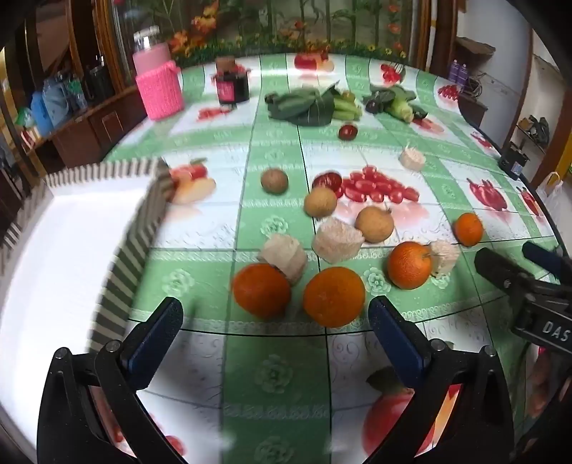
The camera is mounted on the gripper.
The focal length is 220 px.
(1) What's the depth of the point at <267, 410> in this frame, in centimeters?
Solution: It's about 8.8 centimeters away.
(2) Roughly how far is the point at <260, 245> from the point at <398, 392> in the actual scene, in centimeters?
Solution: Around 13.4 centimeters, point to point.
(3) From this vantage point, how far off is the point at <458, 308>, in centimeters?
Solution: 11.3 centimeters or so.
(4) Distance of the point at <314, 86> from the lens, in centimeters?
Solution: It's about 38.8 centimeters away.
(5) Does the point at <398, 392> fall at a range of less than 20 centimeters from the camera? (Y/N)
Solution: Y.
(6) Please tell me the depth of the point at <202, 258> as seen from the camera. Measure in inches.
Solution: It's 5.9 inches away.
